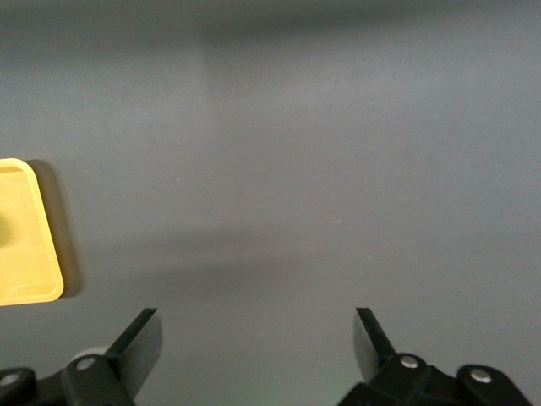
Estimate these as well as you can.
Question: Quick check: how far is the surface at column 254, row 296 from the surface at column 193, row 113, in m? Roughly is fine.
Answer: 0.35 m

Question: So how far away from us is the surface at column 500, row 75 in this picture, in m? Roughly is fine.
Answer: 0.52 m

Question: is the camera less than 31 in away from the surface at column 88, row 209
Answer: Yes

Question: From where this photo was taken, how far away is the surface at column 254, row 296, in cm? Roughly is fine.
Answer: 61 cm

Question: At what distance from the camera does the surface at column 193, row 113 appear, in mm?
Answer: 549 mm

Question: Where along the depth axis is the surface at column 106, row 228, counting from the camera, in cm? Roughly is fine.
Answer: 60 cm

